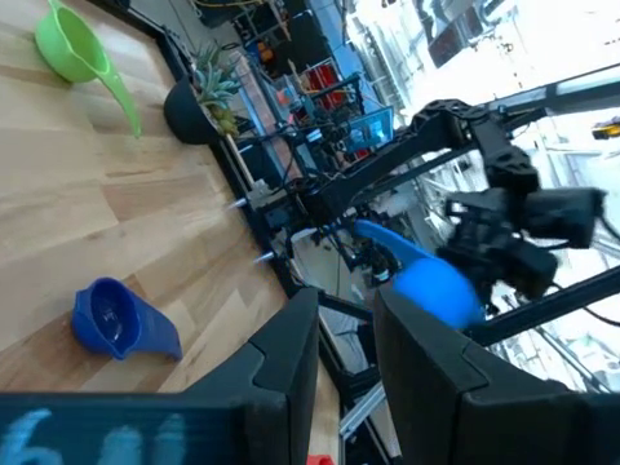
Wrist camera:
- How far from the camera would you say point (269, 278) is?
a. 73.7 cm b. 134.4 cm
- a.
- Ranking point (217, 328) and point (483, 43) by distance from the camera, which comes out farther?
a. point (483, 43) b. point (217, 328)
- a.
- Could you estimate how far point (562, 233) is from the camera?
a. 44.7 cm b. 30.9 cm
- a.
- Estimate depth: point (153, 244).
a. 41.7 cm b. 90.4 cm
- a.
